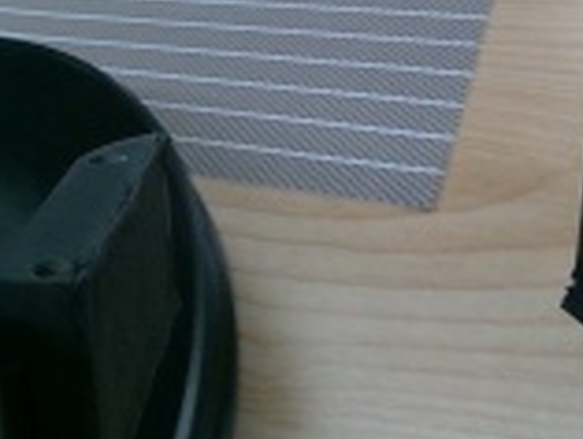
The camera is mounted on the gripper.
How much larger is the depth of the point at (x=213, y=91) than that of the point at (x=76, y=284)?
A. 191 mm
B. 101 mm
A
What's the distance to the point at (x=406, y=180) from the camera position?
A. 133 mm
B. 79 mm
C. 224 mm
D. 47 mm
C
Which is nearer to us in this shot, the point at (x=324, y=165) or the point at (x=87, y=310)?
A. the point at (x=87, y=310)
B. the point at (x=324, y=165)
A
The point at (x=503, y=128) vs the point at (x=50, y=303): is the first one nearer the camera?
A. No
B. Yes
A
Quick check: how far is the point at (x=324, y=165) from the point at (x=76, y=284)?
A. 381 mm
B. 166 mm
C. 251 mm
B
